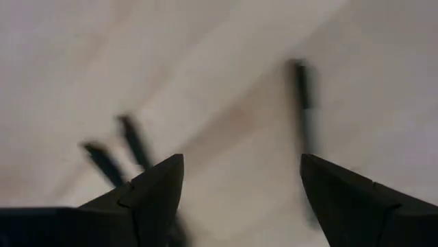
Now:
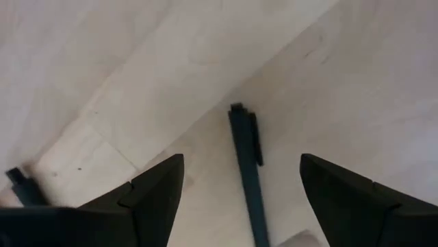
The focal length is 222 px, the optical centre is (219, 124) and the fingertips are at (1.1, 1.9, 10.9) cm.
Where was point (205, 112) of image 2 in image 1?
[268, 65]
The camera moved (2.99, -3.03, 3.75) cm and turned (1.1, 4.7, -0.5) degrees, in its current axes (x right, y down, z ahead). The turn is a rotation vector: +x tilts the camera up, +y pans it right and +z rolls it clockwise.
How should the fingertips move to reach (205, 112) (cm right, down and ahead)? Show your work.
In image 1: (268, 65)
Lens distortion: small
Without the rotation = (268, 65) rotated by (-1.1, -4.7, 0.5) degrees = (249, 71)
Parallax in x = 249 - 205 = 44 px
Pixels from centre = 249 - 219 = 30 px
Depth = (focal length * move right - pixels from centre * move ahead) / parallax = (222 * 2.99 - 30 * 3.75) / 44 = (663.78 - 112.5) / 44 = 551.28 / 44 = 12.5 cm
Right of the camera = (x - centre x) * depth / focal length = (205 - 219) * 12.5 / 222 = -0.8 cm
Down from the camera = (y - centre y) * depth / focal length = (112 - 124) * 12.5 / 222 = -0.7 cm
From the fingertips = (right, down, depth) - fingertips = (-0.8, -0.7, 12.5) - (1.1, 1.9, 10.9) = (-1.9, -2.6, 1.6) cm
Is that point where the fingertips would close? no
